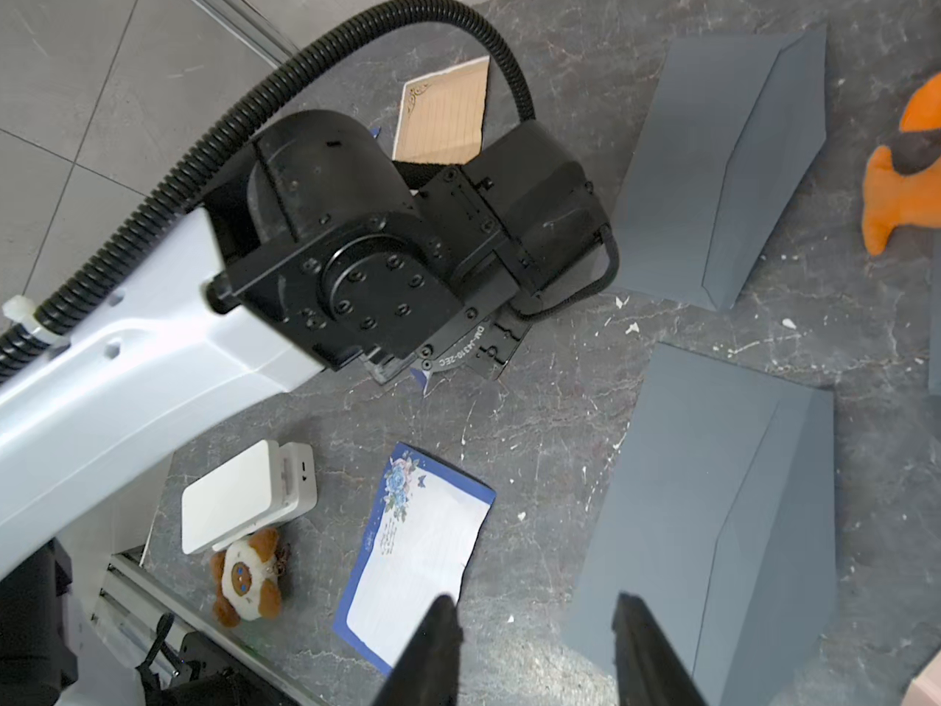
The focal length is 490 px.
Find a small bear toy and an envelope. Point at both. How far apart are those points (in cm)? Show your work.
Small bear toy: at (247, 567), depth: about 48.5 cm
Envelope: at (733, 128), depth: about 40.0 cm
Gap across the image: about 57.6 cm
Depth gap = 48.5 - 40.0 = 8.5 cm
Distance = sqrt(gap across the image^2 + depth gap^2) = sqrt(57.6^2 + 8.5^2) = 58.2 cm
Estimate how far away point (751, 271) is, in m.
0.366
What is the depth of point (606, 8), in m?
0.493
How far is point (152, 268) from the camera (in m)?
0.168
